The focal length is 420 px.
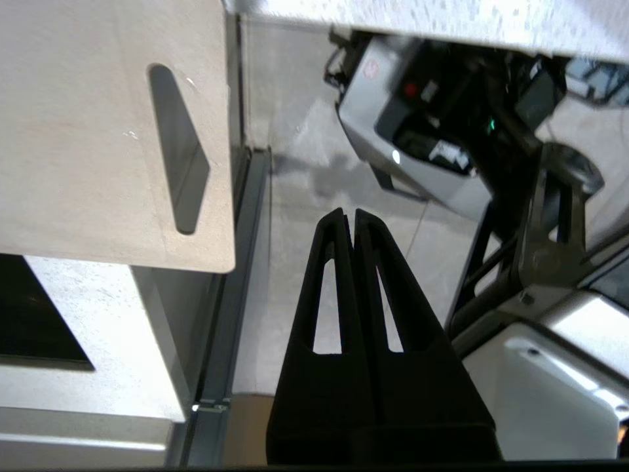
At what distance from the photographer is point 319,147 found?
4.133ft

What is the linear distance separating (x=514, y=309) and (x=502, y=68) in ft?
2.328

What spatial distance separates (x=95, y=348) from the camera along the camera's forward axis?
0.550 metres

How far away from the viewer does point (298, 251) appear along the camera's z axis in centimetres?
158.8

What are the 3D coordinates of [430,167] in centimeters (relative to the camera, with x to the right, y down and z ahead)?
(28.0, -16.7, 102.8)

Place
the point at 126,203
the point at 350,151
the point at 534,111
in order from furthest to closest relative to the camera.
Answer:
the point at 350,151 → the point at 534,111 → the point at 126,203

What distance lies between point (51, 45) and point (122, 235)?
0.584 ft

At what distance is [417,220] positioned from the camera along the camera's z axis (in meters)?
1.455

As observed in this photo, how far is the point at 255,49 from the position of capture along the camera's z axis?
1.063 m

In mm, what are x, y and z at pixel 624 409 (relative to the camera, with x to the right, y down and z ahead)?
(286, 160, 386)

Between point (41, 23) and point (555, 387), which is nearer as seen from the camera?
point (41, 23)

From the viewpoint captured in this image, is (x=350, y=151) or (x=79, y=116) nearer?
(x=79, y=116)

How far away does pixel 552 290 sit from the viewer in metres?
0.376

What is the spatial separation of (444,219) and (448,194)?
382 mm

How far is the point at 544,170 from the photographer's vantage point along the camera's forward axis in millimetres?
663

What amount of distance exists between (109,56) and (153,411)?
0.599 m

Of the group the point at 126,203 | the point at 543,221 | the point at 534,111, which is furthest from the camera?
the point at 534,111

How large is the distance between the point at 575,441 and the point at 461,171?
775 millimetres

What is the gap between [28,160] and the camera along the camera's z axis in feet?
1.117

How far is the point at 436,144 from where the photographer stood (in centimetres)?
100.1

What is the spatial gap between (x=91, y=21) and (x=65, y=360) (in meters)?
0.526

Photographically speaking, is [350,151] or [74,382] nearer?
[74,382]

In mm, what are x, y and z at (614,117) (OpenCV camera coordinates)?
(823, -324, 1151)
